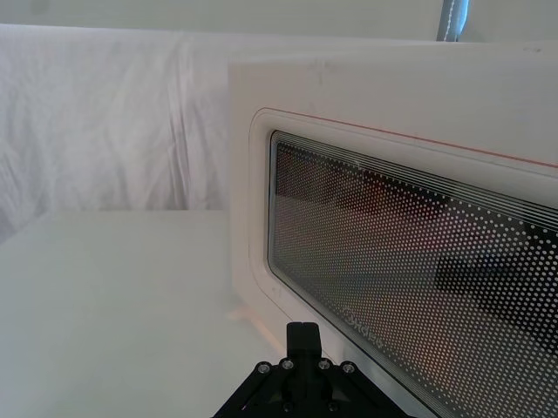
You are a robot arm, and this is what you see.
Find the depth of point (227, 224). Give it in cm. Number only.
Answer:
57.8
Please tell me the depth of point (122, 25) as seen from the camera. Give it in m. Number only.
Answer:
0.759
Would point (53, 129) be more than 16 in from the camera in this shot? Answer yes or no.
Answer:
Yes
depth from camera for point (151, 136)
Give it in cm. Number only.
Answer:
64.5
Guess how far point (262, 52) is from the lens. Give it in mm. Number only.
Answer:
613
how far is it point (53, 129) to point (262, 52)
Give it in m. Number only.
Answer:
0.404
